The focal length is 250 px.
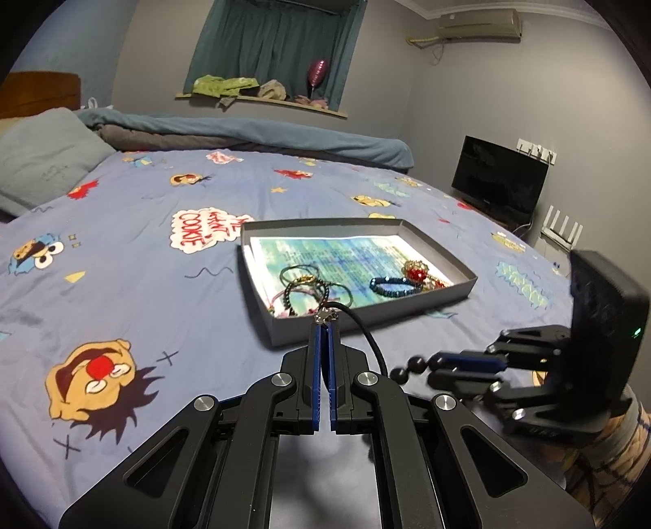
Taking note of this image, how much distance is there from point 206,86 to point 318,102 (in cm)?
114.7

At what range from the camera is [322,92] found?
7.472 ft

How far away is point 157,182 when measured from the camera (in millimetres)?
503

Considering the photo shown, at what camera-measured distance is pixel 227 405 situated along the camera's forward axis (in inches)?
2.86

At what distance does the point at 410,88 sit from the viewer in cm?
214.1

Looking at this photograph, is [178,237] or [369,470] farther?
[178,237]

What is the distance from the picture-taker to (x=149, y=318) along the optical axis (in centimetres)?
19.2

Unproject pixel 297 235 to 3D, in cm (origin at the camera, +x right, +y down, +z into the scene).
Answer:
(-4.3, -5.1, 37.7)

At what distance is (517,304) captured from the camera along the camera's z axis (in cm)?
34.0

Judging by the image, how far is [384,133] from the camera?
239.8 cm

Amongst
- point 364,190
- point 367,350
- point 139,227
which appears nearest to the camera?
point 367,350

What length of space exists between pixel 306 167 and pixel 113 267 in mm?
806

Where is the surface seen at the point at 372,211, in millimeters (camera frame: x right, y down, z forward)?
(111, -138, 580)

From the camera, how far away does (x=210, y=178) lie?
0.584 m

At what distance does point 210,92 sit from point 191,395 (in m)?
2.274

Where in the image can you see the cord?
(366,334)

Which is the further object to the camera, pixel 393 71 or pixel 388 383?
pixel 393 71

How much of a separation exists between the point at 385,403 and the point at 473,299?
0.328m
